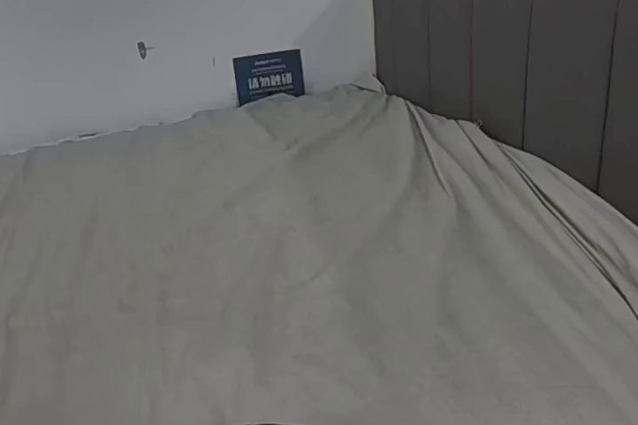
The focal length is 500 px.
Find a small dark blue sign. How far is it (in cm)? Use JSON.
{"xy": [266, 73], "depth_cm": 125.1}
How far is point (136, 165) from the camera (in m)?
0.895
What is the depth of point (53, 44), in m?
1.121
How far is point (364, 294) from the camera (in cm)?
47.7
